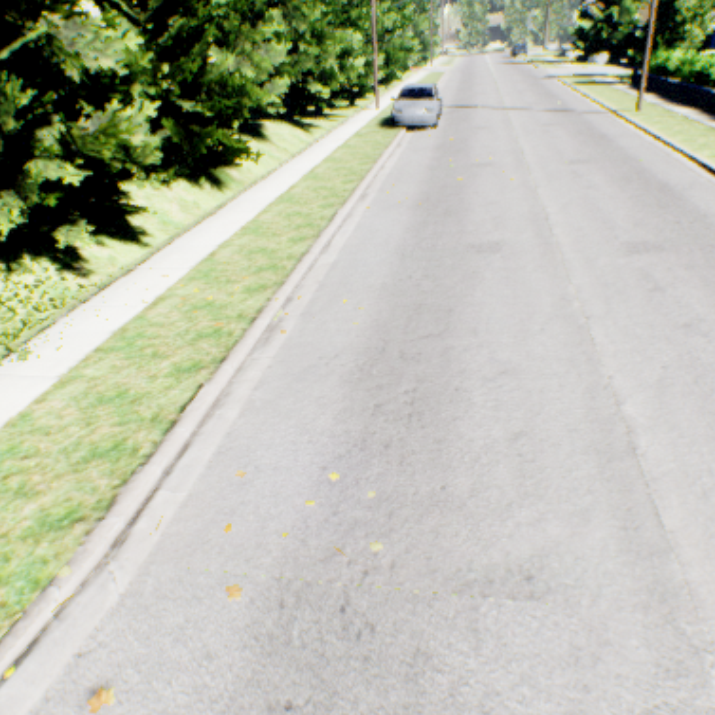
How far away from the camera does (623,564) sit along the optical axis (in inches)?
179

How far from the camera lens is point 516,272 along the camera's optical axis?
1002 centimetres

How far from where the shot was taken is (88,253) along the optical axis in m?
11.2

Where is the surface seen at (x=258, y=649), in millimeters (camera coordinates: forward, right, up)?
(4074, -664, -1947)

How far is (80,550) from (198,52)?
1281 cm

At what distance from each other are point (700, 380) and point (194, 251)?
8.95m

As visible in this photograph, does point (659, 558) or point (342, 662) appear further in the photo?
point (659, 558)

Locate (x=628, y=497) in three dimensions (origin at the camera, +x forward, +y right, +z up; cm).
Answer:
(516, 227, -118)

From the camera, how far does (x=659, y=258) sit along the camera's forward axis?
1018cm

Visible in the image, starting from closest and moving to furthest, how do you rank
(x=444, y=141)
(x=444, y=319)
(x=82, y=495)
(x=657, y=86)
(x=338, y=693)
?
(x=338, y=693), (x=82, y=495), (x=444, y=319), (x=444, y=141), (x=657, y=86)

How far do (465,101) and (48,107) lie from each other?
97.6ft

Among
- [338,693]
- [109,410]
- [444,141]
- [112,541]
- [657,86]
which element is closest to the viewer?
[338,693]

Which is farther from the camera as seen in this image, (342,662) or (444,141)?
(444,141)

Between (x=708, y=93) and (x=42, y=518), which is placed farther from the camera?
(x=708, y=93)

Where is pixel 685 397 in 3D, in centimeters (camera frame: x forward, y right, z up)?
(646, 344, -42)

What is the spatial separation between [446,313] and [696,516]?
4.47 meters

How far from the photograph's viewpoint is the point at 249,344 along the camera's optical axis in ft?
26.3

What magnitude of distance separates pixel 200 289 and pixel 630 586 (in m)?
7.67

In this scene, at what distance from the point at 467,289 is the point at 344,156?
1256 centimetres

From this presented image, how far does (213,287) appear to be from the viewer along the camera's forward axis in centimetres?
995

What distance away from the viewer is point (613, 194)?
14133 millimetres

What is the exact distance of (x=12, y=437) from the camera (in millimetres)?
6321

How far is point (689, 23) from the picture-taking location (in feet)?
112
